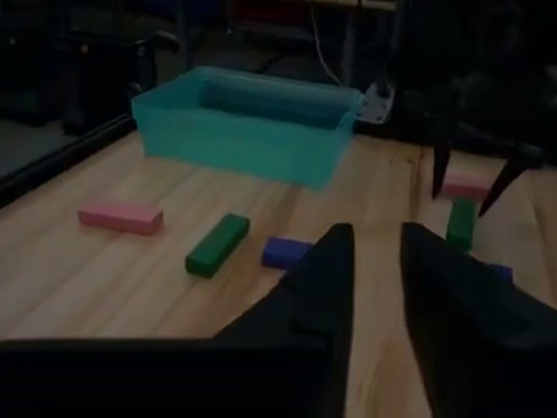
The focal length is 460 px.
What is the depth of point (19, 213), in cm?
44.6
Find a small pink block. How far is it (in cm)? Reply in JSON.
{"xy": [122, 216], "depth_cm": 43.7}
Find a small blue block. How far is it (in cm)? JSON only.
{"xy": [283, 252], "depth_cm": 40.8}
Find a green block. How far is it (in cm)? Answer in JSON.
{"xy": [205, 260], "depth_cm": 38.6}
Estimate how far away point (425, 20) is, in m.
0.58
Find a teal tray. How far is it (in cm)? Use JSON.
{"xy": [262, 125], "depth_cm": 52.4}
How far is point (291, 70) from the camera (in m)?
3.49
